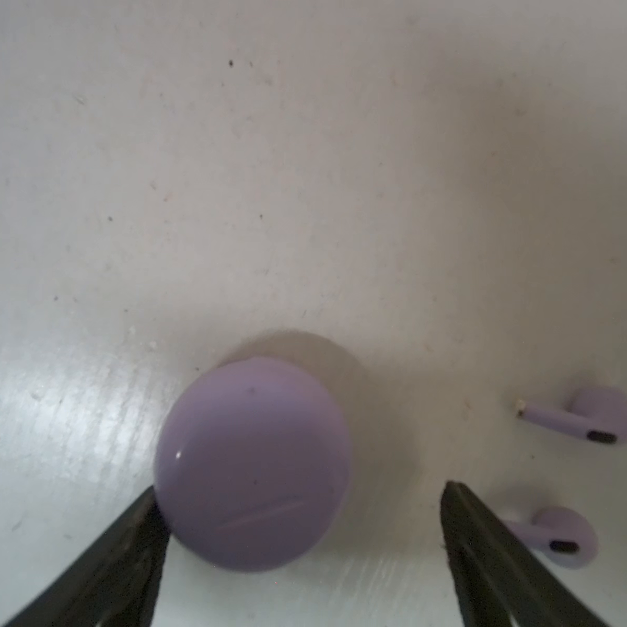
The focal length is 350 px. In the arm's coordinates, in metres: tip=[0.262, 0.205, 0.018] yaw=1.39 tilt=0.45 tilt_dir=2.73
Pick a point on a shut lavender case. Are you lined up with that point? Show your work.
Shut lavender case: pixel (254, 461)
Spot straight below the gripper: (304, 505)
Gap right in the image ≈ -0.013 m
Gap up in the image ≈ 0.016 m
Image right, in the arm's axes = (cos(yaw), sin(yaw)) = (cos(1.39), sin(1.39)) = (0.180, 0.984)
Image up, in the arm's axes = (-sin(yaw), cos(yaw)) = (-0.984, 0.180)
Move = gap right × image right + gap up × image up = -0.013 × (0.180, 0.984) + 0.016 × (-0.984, 0.180) = (-0.018, -0.010) m
New position = tip + move = (0.262, 0.205) + (-0.018, -0.010) = (0.244, 0.195) m
Length of the move = √((-0.018)² + (-0.010)²) = 0.021 m
Lined up (within 0.02 m)? 0.021 ≥ 0.02, so no
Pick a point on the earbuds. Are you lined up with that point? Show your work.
Earbuds: pixel (582, 418)
Spot straight below the gripper: (304, 505)
Gap right in the image ≈ 0.080 m
Gap up in the image ≈ 0.019 m
Image right, in the arm's axes = (cos(yaw), sin(yaw)) = (cos(1.39), sin(1.39)) = (0.180, 0.984)
Image up, in the arm's axes = (-sin(yaw), cos(yaw)) = (-0.984, 0.180)
Move = gap right × image right + gap up × image up = 0.080 × (0.180, 0.984) + 0.019 × (-0.984, 0.180) = (-0.004, 0.082) m
New position = tip + move = (0.262, 0.205) + (-0.004, 0.082) = (0.258, 0.287) m
Length of the move = √((-0.004)² + 0.082²) = 0.082 m
Lined up (within 0.02 m)? 0.082 ≥ 0.02, so no
